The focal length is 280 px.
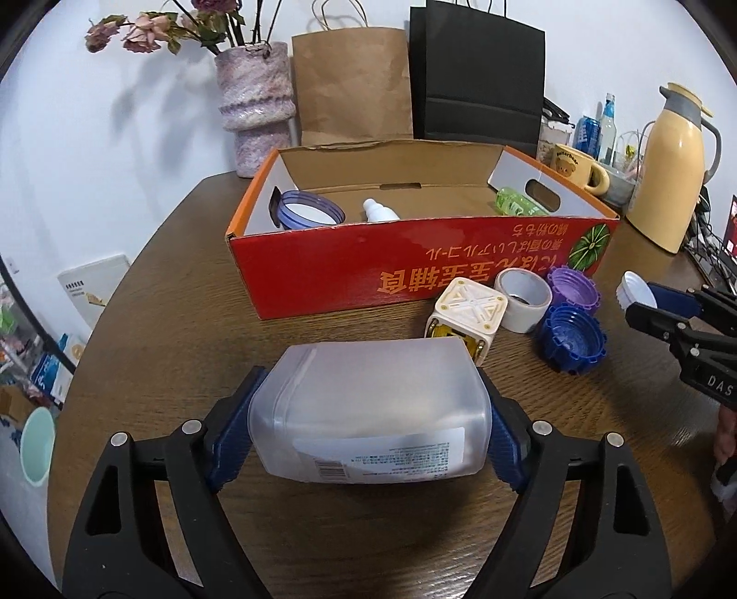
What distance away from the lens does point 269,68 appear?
0.313m

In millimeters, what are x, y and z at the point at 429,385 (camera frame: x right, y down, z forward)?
(22, 33, 96)

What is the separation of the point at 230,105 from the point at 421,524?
1.700 feet

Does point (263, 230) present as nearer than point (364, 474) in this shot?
No

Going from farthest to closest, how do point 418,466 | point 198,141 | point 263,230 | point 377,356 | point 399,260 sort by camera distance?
point 198,141 → point 263,230 → point 399,260 → point 377,356 → point 418,466

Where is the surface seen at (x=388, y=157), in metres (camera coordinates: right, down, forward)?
(0.028, -0.175, 0.340)

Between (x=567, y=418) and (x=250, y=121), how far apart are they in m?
0.507

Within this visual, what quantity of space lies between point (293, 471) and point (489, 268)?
0.177 m

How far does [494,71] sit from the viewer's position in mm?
349

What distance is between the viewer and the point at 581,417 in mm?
125

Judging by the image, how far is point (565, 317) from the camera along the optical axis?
0.170m

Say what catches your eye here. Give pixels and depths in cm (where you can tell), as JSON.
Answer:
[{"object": "vase", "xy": [256, 105], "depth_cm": 34.3}, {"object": "green bottle", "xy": [519, 202], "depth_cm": 28.0}, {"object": "purple-rimmed jar", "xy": [306, 215]}, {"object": "red cardboard box", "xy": [413, 275], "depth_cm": 18.5}, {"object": "blue cap", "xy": [570, 336], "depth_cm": 16.7}, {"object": "tape roll", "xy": [525, 294], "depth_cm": 19.6}]

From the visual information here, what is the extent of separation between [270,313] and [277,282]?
0.030 m

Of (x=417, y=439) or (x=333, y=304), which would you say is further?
(x=333, y=304)

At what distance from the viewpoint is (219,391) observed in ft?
0.493

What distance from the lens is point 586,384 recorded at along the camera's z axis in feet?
0.464

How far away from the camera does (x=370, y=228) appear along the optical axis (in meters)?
0.153

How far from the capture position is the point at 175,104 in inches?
15.08
